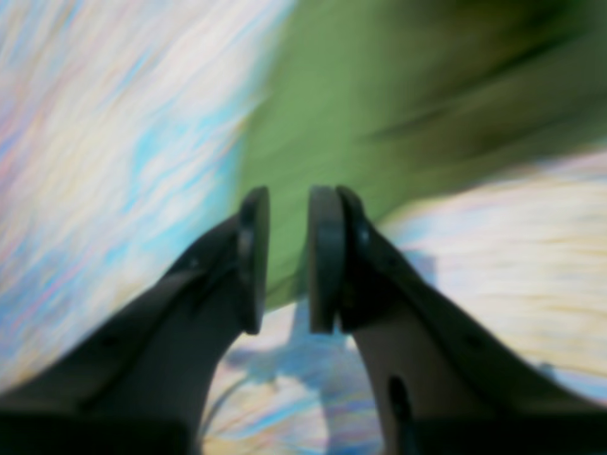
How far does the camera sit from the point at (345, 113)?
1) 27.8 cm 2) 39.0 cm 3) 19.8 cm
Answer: 3
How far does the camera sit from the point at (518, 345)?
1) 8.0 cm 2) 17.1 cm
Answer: 2
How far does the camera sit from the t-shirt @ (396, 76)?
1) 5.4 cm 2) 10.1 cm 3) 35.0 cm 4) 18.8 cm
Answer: 4
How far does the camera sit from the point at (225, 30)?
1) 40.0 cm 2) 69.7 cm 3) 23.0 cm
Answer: 3
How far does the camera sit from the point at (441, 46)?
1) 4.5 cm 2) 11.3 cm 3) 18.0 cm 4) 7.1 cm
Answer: 3
